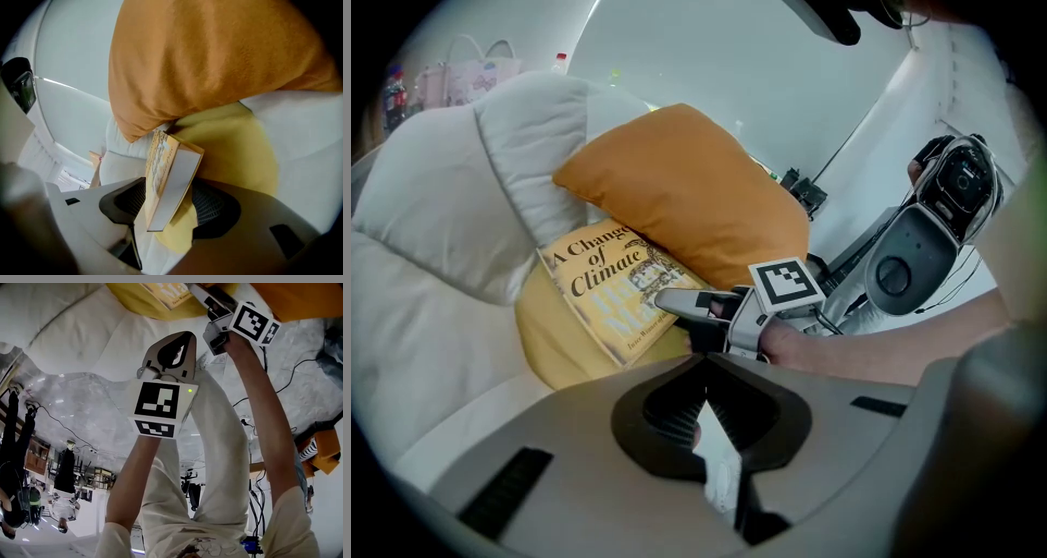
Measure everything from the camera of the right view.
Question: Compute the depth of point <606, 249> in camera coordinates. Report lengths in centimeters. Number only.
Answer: 24.3

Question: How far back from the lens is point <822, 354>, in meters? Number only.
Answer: 0.123

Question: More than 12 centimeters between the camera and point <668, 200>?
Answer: Yep

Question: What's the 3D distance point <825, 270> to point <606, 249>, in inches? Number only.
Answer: 84.3

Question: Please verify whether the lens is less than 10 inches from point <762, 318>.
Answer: Yep

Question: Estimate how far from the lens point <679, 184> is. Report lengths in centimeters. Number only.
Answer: 24.4

